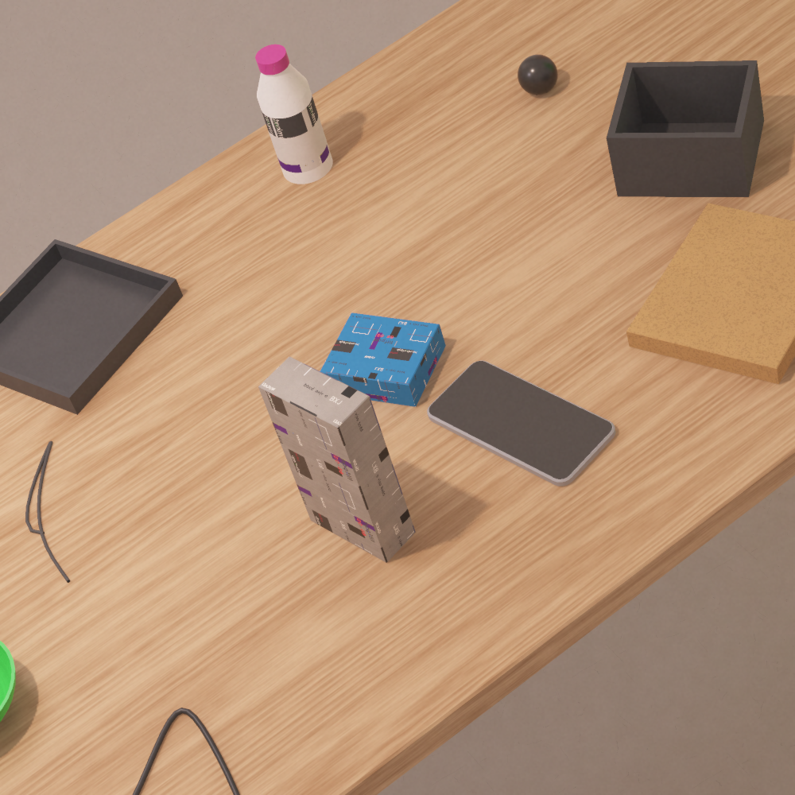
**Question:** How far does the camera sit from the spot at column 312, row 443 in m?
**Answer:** 1.62 m

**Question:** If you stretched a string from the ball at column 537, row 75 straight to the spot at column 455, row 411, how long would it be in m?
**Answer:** 0.42 m

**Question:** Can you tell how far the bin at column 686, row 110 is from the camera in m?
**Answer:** 1.96 m

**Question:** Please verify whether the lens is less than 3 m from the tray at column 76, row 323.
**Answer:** yes

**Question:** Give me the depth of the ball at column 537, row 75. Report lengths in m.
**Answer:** 2.03 m

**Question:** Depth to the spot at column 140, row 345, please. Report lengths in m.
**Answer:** 1.93 m

